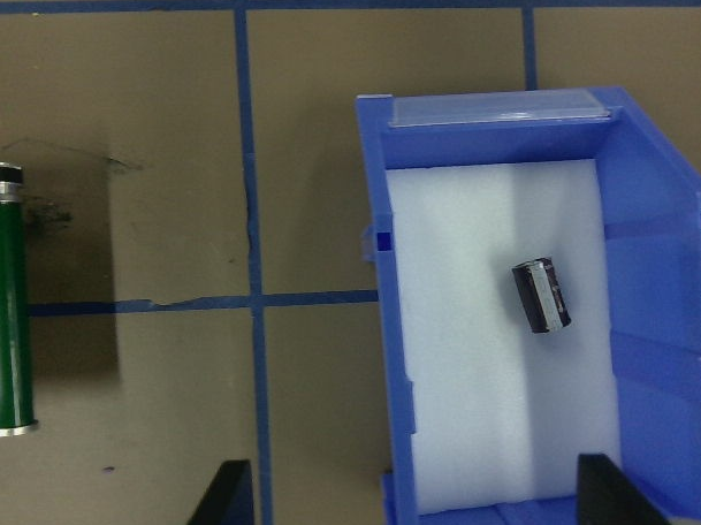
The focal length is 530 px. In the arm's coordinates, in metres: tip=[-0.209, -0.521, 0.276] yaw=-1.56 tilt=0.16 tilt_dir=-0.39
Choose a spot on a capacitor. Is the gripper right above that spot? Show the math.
Capacitor: pixel (538, 288)
Going straight down, the gripper lands at: (366, 360)
Offset right in the picture ≈ 0.137 m
Offset up in the picture ≈ 0.057 m
Picture right, in the arm's axes = (cos(yaw), sin(yaw)) = (cos(-1.56), sin(-1.56)) = (0.011, -1.000)
Picture up, in the arm's axes = (-sin(yaw), cos(yaw)) = (1.000, 0.011)
Move = offset right × picture right + offset up × picture up = 0.137 × (0.011, -1.000) + 0.057 × (1.000, 0.011) = (0.059, -0.136) m
Target = tip + move = (-0.209, -0.521) + (0.059, -0.136) = (-0.150, -0.657) m
Length of the move = √(0.059² + (-0.136)²) = 0.148 m
Lined up (within 0.02 m)? 0.148 ≥ 0.02, so no
